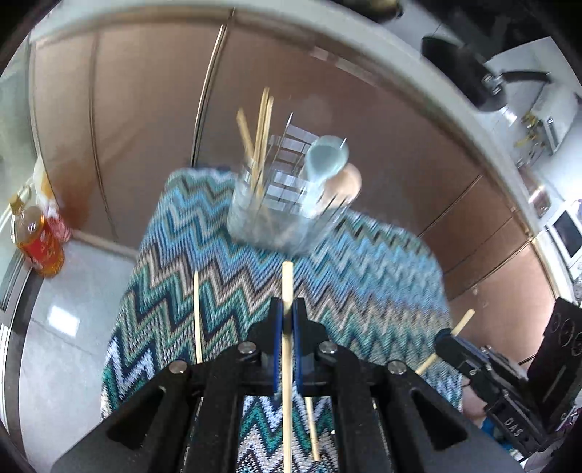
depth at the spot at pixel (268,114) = 22.3 cm.
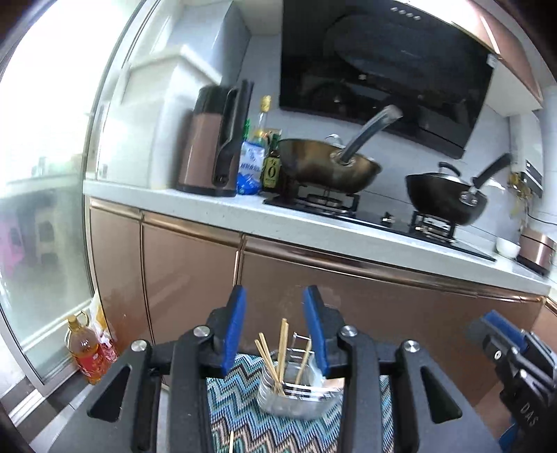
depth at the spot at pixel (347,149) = 41.8 cm.
